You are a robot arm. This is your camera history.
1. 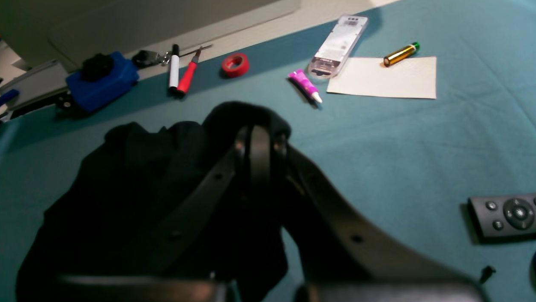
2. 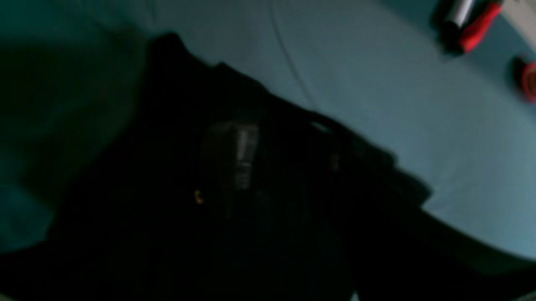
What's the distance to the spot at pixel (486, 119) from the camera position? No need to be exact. 249 mm
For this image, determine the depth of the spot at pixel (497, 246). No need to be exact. 258 mm
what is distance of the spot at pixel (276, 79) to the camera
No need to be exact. 223 mm
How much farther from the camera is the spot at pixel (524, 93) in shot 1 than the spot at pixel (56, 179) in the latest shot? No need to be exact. 87 mm
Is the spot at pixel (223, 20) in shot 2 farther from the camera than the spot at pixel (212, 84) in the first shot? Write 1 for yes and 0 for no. 0
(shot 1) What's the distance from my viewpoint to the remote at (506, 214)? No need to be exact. 216 mm
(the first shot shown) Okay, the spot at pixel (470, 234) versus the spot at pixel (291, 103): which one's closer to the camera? the spot at pixel (470, 234)
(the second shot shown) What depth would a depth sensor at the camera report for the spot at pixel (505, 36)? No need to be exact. 244 mm
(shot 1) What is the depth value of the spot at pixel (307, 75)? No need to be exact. 382 mm
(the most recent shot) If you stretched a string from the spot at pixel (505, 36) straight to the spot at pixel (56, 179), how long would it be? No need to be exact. 476 mm
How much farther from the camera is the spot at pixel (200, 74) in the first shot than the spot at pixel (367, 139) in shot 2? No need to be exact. 205 mm
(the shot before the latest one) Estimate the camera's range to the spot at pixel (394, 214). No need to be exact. 246 mm
